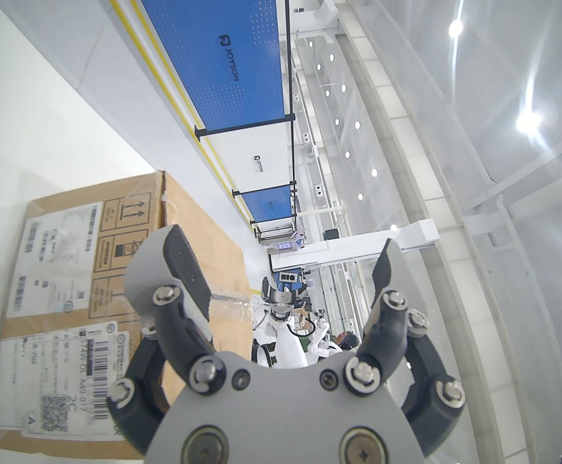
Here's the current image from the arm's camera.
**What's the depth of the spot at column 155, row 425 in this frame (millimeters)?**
About 58 millimeters.

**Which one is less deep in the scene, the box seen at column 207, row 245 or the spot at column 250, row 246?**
The box seen at column 207, row 245 is closest.

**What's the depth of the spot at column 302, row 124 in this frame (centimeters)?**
737.7 centimeters from the camera.

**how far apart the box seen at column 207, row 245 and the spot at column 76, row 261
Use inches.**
Roughly 5.4 inches in a straight line.

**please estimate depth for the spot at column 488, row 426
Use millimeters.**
About 4221 millimeters.

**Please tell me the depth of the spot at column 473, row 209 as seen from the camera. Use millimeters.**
Maybe 5539 millimeters.

